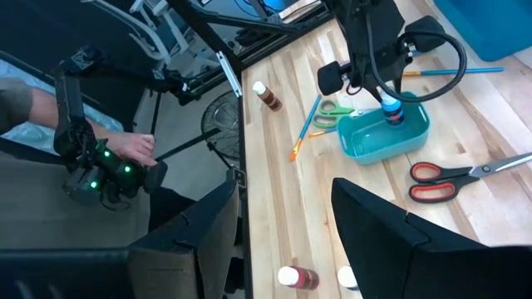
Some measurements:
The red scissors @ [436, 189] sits 17.4 inches from the gripper's fingertips.
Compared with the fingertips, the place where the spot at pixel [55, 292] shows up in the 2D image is lower.
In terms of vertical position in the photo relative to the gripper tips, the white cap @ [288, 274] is further down.
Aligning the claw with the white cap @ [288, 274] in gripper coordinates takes 1.1 inches right and 11.2 inches down.
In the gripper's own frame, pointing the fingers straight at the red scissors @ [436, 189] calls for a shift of 10.9 inches right and 6.7 inches down.
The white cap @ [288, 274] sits 14.4 inches from the gripper's fingertips.
